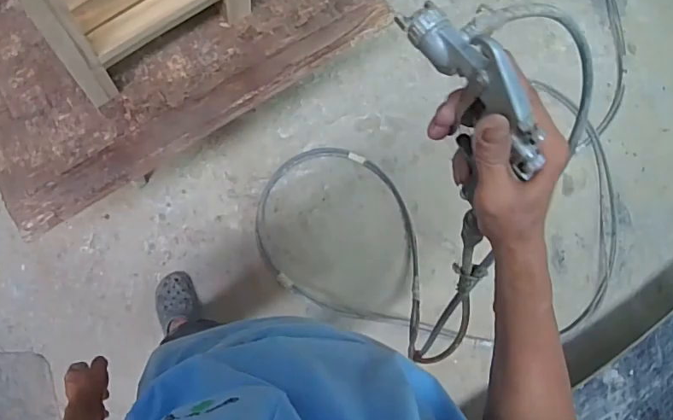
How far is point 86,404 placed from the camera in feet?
1.838

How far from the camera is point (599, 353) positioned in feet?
4.728

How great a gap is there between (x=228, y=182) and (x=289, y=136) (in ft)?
0.706

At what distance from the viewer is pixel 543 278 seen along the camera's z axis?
14.23 inches

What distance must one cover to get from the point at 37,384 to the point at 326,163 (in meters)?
1.042

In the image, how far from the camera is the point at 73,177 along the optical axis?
2.439 ft

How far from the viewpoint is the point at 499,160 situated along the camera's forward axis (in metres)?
0.310

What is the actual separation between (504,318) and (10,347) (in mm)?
1394

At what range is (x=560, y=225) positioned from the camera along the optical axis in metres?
1.478

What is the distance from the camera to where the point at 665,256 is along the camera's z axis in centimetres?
149.0

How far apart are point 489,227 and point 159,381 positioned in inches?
12.27

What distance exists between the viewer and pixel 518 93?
29.3cm

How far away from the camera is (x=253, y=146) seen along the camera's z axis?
1.445m

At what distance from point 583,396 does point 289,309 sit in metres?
0.794

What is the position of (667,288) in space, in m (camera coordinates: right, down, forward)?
(1.098, 0.292, 1.475)

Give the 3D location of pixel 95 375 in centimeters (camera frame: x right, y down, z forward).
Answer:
(-31.4, 23.2, 63.0)

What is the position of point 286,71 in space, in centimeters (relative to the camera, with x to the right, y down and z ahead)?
(-7.8, -22.0, 81.6)
